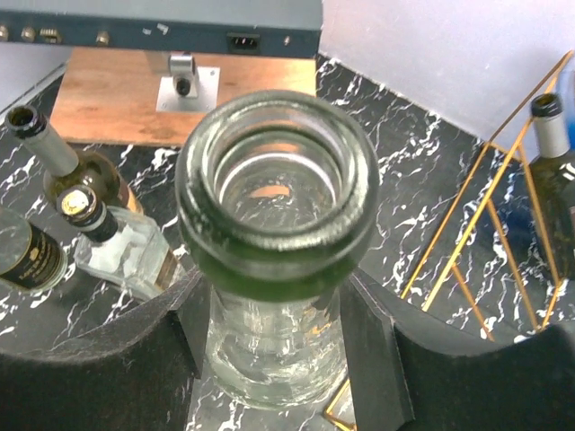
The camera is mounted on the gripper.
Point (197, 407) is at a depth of 0.49 metres.
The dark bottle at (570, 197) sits 0.45 metres from the camera.
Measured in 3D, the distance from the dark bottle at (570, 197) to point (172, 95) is 0.59 metres.
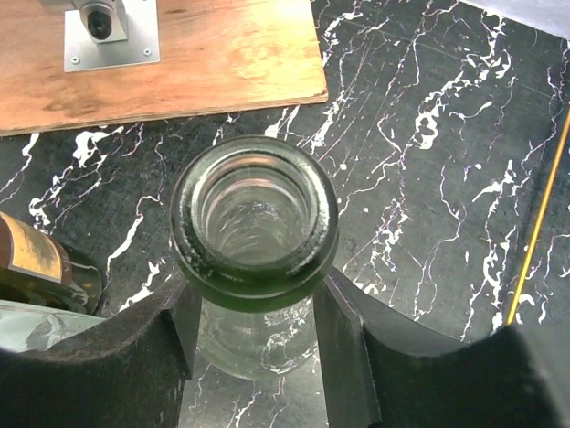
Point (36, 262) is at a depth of 0.23 metres.
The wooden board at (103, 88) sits 0.40 metres from the camera.
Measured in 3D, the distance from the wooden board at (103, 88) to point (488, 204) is 0.40 metres.
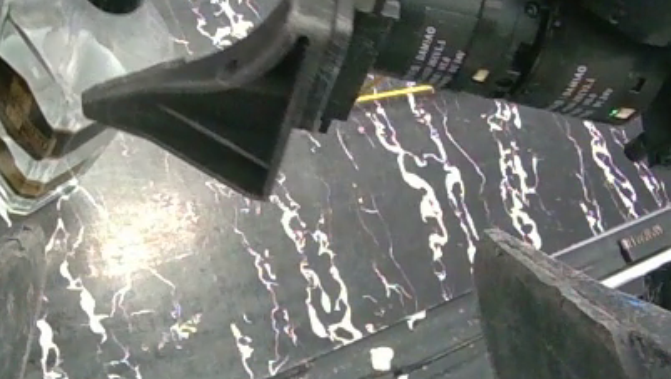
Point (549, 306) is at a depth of 0.12 metres.
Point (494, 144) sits 0.72 metres from the camera.
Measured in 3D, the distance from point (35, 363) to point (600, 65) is 0.37 metres.
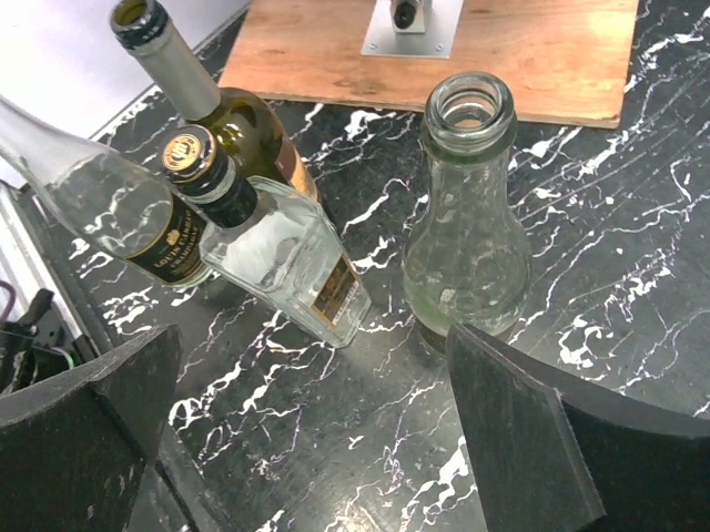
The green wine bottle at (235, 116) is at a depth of 0.30 metres.
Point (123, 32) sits 0.23 metres from the camera.
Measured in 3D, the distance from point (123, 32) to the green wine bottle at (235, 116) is 0.08 metres.
